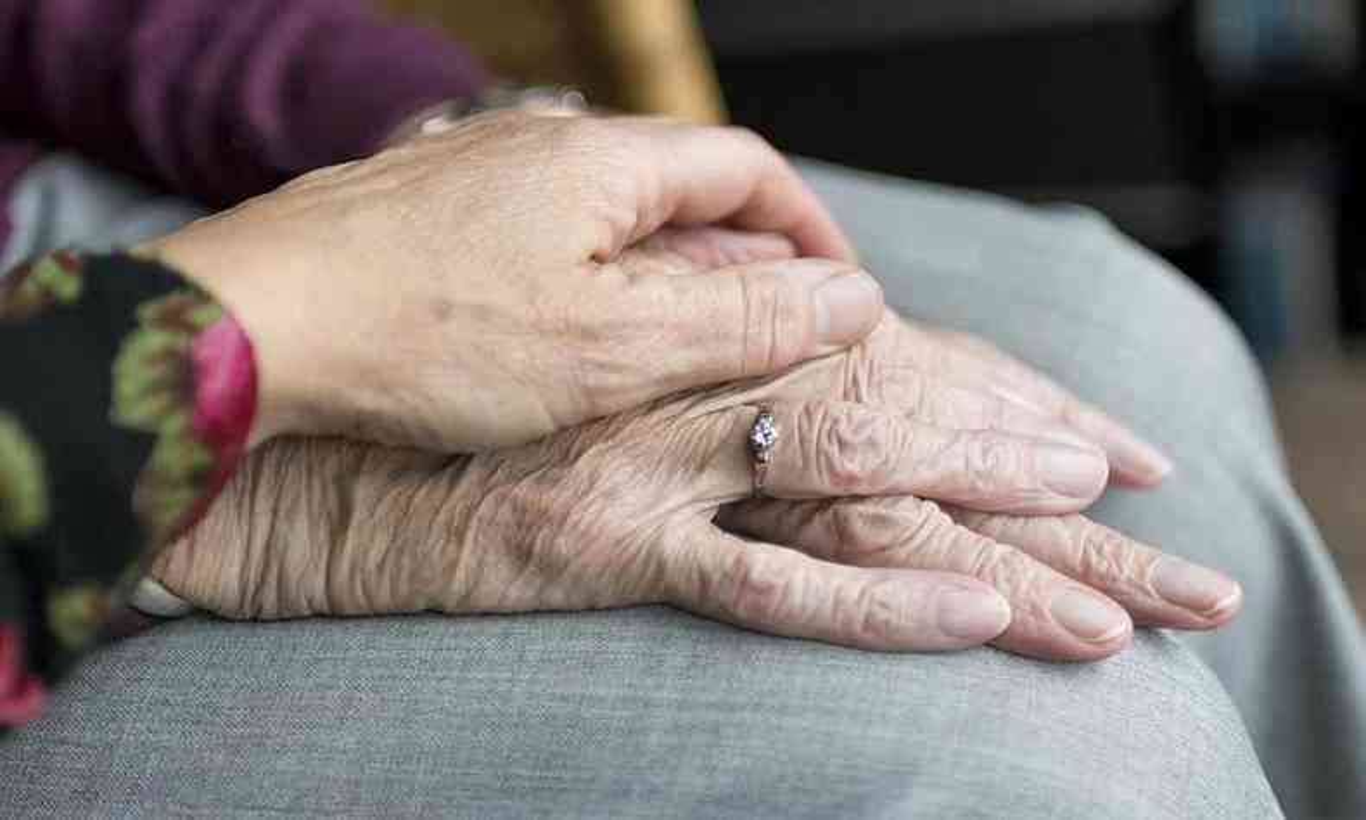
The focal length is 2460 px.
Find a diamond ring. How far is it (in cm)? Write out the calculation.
Pixel: (761, 447)
Endpoints: (758, 497), (765, 405)
Size in pixels = √((765 − 758)² + (497 − 405)²) = 92 px
Actual size ≈ 1.8 cm
Distance = focal length × actual size / size in pixels = 2460 × 1.8 / 92 = 48.1 cm
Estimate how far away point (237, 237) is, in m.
0.453
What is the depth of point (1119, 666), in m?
0.464
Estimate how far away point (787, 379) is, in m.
0.502
